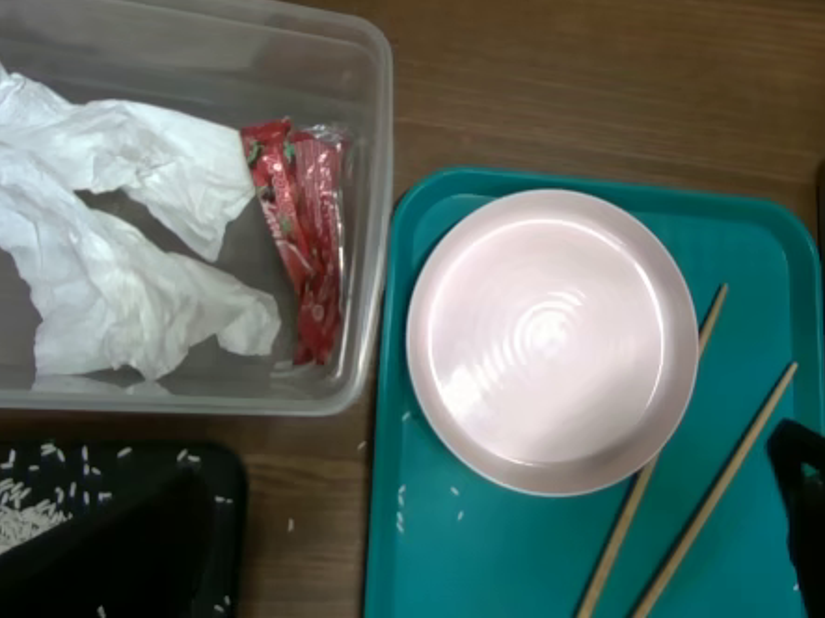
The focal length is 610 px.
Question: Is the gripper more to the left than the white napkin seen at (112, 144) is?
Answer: no

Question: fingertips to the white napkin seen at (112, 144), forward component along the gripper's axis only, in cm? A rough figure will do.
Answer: 24 cm

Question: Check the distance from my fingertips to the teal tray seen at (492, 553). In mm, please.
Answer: 293 mm

